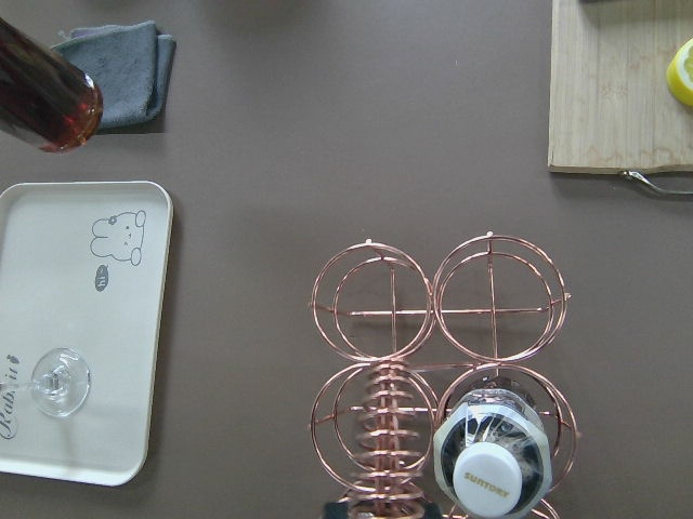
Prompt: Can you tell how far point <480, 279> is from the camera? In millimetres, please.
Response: Close to 462 mm.

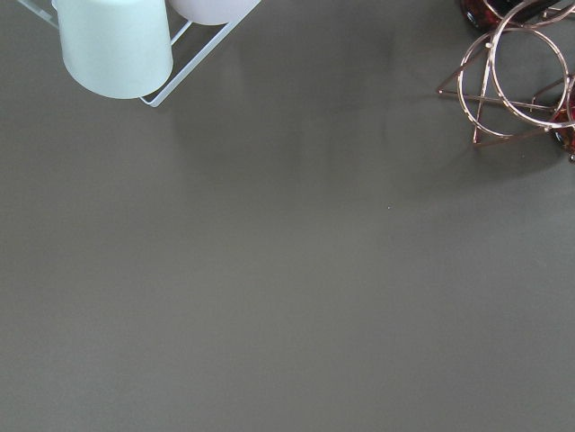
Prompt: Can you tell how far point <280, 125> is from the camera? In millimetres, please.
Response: Close to 402 mm.

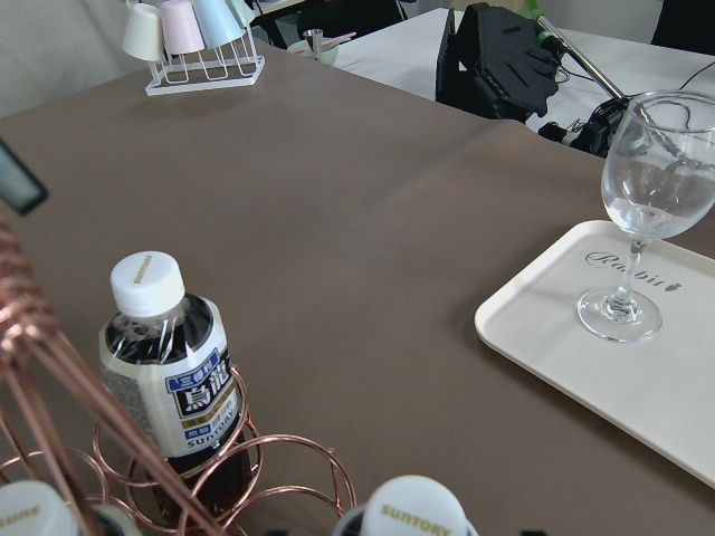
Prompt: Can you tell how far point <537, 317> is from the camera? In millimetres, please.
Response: Close to 477 mm.

